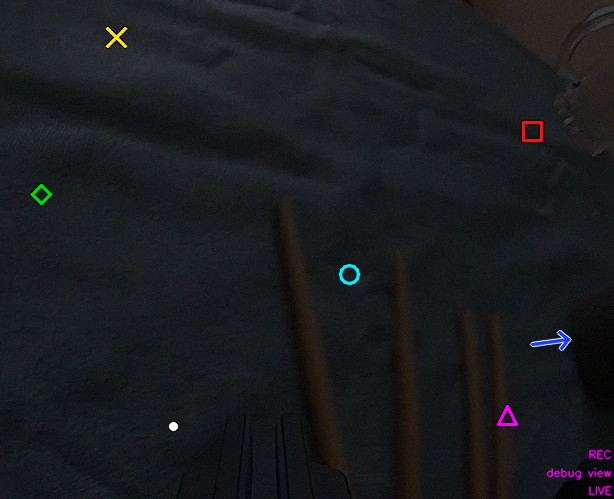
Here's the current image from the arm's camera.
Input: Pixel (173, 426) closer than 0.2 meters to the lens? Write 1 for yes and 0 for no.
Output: 1
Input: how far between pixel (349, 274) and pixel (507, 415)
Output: 0.094 meters
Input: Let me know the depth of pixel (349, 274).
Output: 0.178 meters
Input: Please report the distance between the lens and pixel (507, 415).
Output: 0.184 meters
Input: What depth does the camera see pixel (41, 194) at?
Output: 0.132 meters
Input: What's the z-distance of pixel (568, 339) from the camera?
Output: 0.243 meters
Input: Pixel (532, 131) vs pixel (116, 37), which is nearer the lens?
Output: pixel (116, 37)
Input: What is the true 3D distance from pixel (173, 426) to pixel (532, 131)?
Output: 0.350 meters
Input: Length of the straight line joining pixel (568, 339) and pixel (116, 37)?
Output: 0.280 meters
